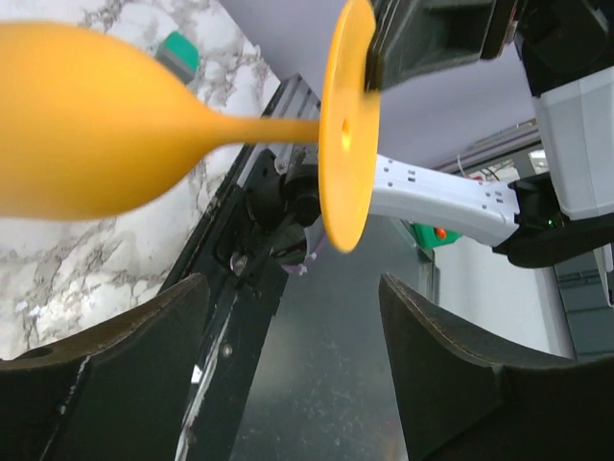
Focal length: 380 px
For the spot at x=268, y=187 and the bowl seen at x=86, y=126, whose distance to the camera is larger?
spot at x=268, y=187
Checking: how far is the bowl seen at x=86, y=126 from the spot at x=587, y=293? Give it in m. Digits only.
2.483
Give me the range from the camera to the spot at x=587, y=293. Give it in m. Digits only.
2.010
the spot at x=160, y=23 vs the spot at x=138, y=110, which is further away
spot at x=160, y=23
